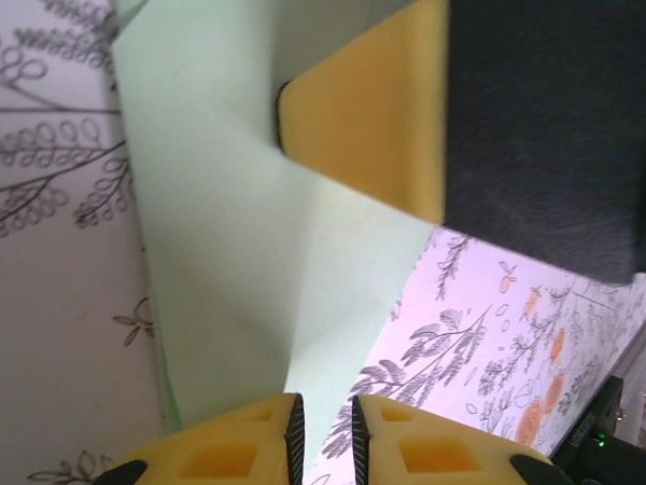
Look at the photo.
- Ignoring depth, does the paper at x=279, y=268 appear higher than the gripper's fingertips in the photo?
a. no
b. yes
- b
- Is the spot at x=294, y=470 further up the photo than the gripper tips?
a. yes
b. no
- b
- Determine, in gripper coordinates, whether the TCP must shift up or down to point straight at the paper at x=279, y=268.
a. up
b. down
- a
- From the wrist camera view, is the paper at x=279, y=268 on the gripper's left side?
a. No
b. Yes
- b
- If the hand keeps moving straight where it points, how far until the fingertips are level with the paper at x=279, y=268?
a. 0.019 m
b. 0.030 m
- a
